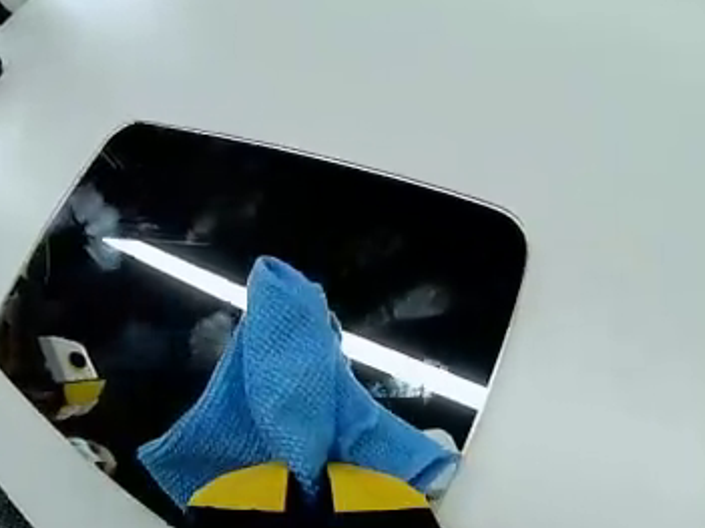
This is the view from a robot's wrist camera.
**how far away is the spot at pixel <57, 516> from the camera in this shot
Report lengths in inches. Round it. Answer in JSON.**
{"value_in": 5}

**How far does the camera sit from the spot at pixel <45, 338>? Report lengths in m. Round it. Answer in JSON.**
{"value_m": 0.16}

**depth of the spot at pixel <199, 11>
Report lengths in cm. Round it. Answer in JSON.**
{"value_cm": 28}

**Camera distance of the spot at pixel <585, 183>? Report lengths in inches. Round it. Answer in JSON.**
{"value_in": 6}

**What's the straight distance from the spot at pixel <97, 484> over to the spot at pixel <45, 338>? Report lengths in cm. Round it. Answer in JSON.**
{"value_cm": 8}

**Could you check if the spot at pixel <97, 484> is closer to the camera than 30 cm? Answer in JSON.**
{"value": true}

